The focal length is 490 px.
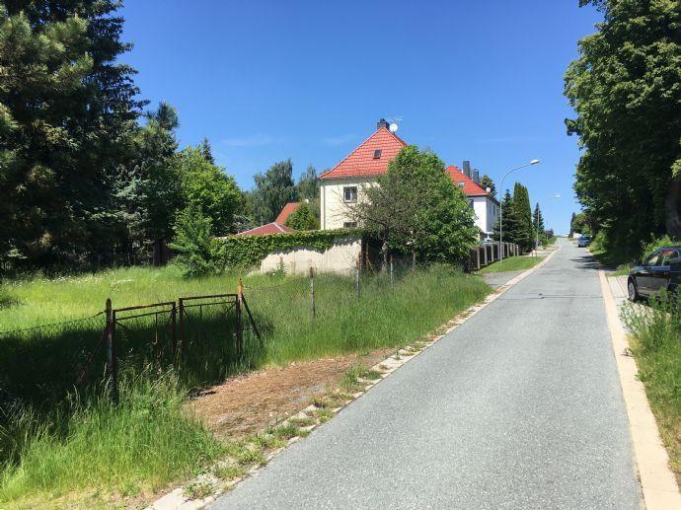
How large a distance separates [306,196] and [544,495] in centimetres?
6887

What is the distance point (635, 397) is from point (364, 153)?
3756cm

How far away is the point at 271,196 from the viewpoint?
73.5 m

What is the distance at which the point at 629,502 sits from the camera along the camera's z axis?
3.48m

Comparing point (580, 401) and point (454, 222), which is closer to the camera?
point (580, 401)

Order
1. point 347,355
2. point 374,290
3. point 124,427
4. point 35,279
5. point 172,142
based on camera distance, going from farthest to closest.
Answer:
point 172,142, point 35,279, point 374,290, point 347,355, point 124,427

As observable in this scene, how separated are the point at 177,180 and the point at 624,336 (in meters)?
34.9

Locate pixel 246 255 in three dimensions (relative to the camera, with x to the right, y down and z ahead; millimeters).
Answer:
(-5202, 0, 26812)

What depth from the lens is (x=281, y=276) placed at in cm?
2366

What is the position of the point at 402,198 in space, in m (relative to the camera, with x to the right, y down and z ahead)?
(2.46, -2.24, 19.38)

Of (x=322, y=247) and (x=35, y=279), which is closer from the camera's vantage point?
(x=35, y=279)

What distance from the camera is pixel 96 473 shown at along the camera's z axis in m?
4.10

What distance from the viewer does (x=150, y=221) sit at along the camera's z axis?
36875mm

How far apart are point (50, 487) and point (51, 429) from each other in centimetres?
106

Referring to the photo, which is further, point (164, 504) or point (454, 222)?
point (454, 222)

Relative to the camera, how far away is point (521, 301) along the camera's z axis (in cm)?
1603

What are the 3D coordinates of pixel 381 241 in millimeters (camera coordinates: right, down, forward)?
(2008, -677, 23812)

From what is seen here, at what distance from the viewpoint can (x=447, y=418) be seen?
5.26 metres

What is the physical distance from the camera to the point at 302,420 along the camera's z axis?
5371mm

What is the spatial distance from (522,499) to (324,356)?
5893 mm

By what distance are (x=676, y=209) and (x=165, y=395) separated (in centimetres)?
2784

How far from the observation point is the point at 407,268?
2045 cm

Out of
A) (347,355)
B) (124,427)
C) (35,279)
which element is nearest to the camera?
(124,427)
